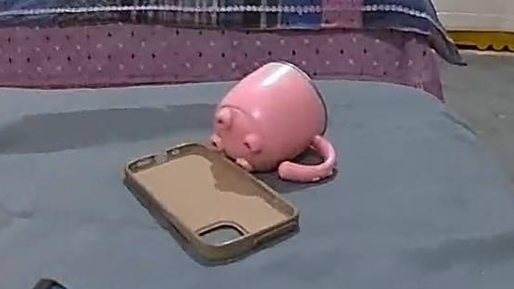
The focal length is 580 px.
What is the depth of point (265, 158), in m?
0.437
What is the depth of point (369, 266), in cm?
34.2
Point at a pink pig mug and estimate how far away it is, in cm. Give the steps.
Position in the image: (270, 116)
Endpoints: (218, 105), (324, 130)
Span in the image = √((324 - 218)² + (130 - 105)²) = 109 px
True span ≈ 8.7 cm
Depth = focal length · true span / span in the image = 580 · 8.7 / 109 = 46.3 cm
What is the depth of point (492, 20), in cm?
266.2
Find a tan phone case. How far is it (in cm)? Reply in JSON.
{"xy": [192, 188], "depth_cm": 42.5}
